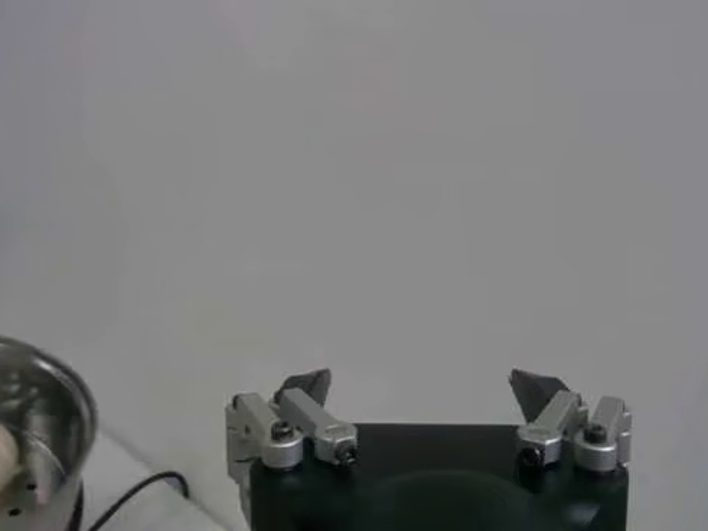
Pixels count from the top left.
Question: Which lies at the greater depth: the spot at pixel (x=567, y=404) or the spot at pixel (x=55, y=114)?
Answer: spot at pixel (x=55, y=114)

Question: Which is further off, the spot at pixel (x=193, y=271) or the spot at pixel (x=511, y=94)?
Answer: spot at pixel (x=193, y=271)

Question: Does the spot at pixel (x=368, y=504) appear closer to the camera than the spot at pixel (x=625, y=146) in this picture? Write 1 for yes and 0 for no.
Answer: 1

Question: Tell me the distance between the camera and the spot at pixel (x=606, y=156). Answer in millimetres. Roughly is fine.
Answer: 332

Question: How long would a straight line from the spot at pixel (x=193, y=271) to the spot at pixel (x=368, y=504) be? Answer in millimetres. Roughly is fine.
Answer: 491

